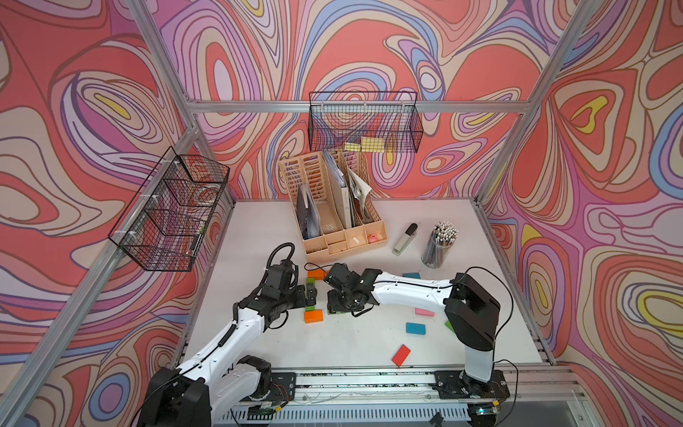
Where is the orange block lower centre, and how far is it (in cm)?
(314, 316), 87.8 cm
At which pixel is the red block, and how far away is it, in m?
(402, 353), 0.808 m
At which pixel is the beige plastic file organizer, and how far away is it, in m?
(337, 211), 1.058 m
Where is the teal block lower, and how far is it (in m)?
(419, 329), 0.851 m
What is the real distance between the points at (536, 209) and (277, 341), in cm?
97.8
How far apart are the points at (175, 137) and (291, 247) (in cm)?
56.8
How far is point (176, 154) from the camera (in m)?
0.823
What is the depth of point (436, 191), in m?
1.253
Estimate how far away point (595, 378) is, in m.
0.701
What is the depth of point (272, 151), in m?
1.074
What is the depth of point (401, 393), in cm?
74.2
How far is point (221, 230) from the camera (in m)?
1.173
